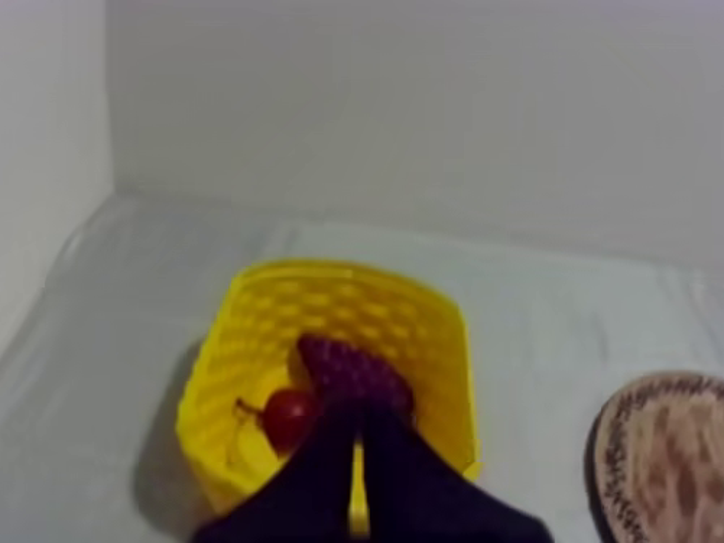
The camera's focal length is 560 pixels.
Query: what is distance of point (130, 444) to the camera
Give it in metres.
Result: Maybe 0.417m.
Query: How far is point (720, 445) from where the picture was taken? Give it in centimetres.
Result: Estimated at 45.7cm.
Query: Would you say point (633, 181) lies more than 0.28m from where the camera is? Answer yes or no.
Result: Yes
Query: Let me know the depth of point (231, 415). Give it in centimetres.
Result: Maybe 42.0cm.
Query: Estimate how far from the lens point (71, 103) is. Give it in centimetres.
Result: Roughly 56.2cm from the viewpoint.
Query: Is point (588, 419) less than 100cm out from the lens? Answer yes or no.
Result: Yes
